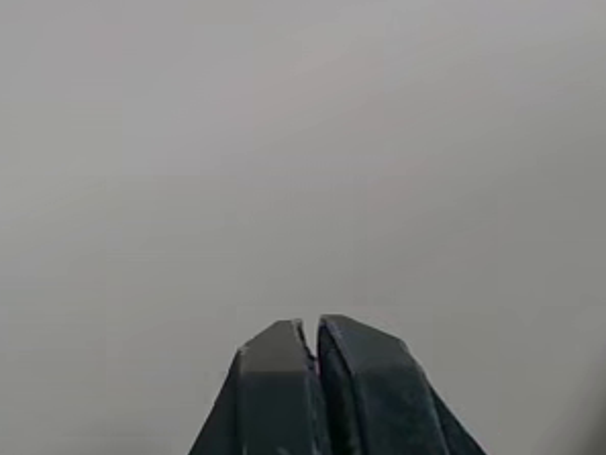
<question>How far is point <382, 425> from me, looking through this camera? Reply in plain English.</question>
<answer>Estimated at 70 millimetres.</answer>
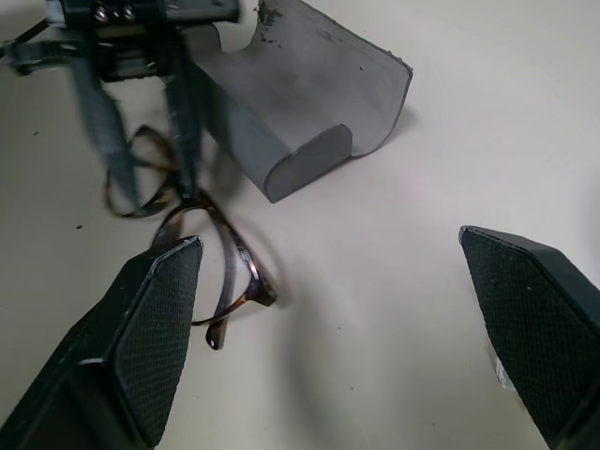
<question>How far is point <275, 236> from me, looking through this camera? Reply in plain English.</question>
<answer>Estimated at 183 millimetres.</answer>
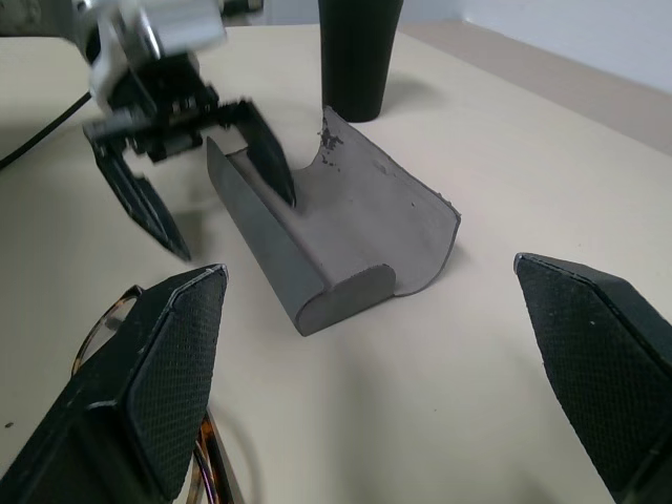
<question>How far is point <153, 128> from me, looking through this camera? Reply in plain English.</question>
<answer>Estimated at 235 millimetres.</answer>
